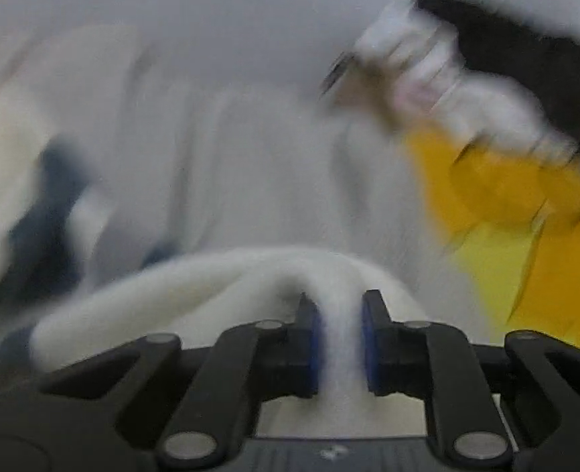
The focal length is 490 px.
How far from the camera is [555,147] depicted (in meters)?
0.728

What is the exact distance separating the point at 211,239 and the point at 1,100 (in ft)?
0.879

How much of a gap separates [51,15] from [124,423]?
3.689 feet

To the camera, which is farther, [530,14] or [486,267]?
[530,14]

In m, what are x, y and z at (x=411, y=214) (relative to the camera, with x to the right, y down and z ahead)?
(0.107, -0.018, 0.430)

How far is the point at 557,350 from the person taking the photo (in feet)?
0.258

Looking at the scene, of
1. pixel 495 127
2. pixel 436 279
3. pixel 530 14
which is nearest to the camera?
pixel 436 279

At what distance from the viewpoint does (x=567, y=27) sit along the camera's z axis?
93.1 centimetres

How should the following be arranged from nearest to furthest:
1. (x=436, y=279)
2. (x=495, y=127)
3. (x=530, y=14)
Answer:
(x=436, y=279) < (x=495, y=127) < (x=530, y=14)

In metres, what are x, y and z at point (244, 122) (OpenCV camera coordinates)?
(-0.051, -0.124, 0.538)

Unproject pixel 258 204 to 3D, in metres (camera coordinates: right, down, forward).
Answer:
(-0.028, -0.028, 0.441)

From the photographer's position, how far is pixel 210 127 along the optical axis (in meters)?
0.511

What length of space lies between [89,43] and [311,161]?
1.003 feet

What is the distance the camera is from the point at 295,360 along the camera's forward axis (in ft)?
0.311

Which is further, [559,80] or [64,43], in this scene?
[559,80]

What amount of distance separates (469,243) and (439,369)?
0.367 metres

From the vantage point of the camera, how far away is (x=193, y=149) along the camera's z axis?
0.475 m

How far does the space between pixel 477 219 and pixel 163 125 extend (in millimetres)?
324

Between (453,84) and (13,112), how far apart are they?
2.003ft

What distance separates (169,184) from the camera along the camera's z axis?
0.431m

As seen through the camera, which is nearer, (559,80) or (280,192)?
(280,192)

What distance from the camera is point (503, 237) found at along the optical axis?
442 millimetres

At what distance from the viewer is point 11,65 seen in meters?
0.470
